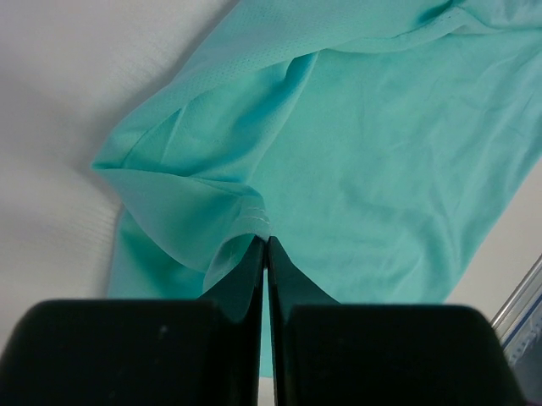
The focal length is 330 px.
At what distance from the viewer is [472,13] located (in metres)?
0.206

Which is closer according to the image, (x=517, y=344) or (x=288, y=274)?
(x=288, y=274)

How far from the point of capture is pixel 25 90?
14.3 centimetres

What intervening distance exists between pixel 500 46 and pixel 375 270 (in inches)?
7.81

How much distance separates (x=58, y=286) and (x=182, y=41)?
144mm

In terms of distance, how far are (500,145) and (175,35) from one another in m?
0.285

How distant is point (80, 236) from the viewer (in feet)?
0.567

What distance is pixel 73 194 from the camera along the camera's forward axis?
0.164 metres

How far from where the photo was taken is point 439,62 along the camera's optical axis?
0.232m

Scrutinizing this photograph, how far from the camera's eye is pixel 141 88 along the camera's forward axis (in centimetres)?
16.1

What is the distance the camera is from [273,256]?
11.8 cm

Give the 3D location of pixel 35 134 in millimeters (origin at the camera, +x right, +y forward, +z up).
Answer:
(-107, 149, 32)

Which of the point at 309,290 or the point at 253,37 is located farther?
the point at 253,37

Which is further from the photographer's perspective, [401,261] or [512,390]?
[401,261]

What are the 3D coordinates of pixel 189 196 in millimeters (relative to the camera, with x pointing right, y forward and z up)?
(-43, 173, 4)

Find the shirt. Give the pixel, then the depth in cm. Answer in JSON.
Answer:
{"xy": [381, 153], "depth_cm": 23.9}

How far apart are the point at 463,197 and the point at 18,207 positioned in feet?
1.066

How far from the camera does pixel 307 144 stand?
0.692 ft
